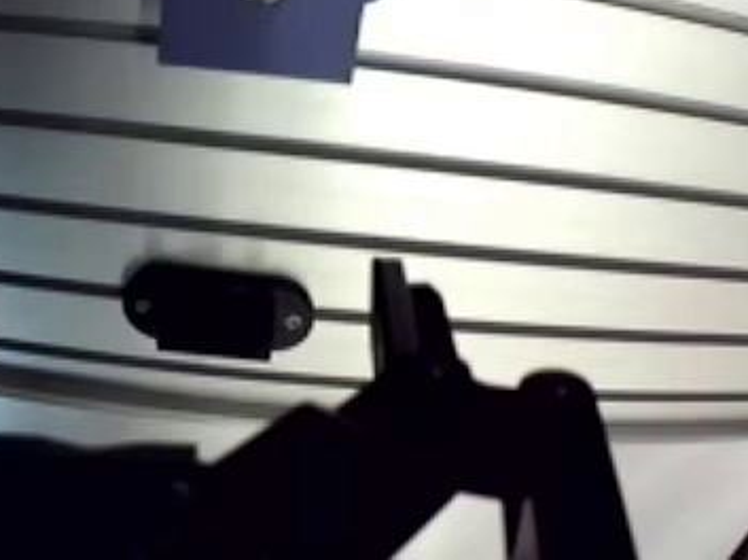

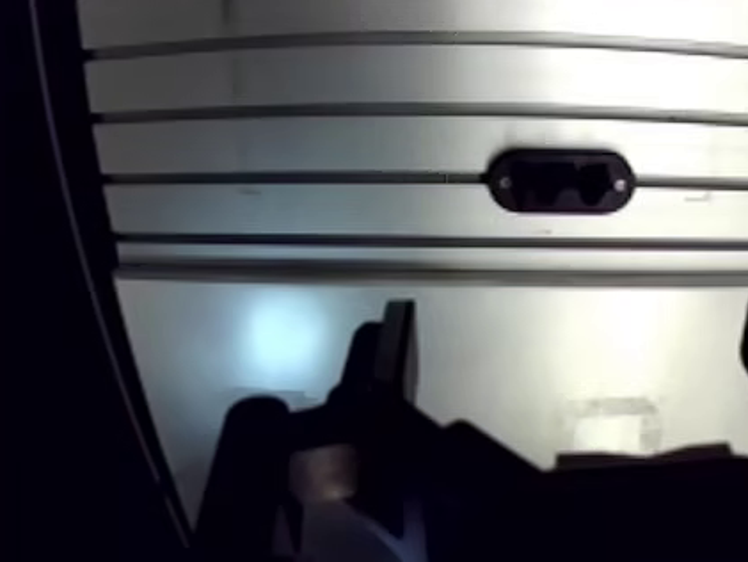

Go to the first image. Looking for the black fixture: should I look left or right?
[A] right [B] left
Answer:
B
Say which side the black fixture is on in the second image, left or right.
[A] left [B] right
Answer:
B
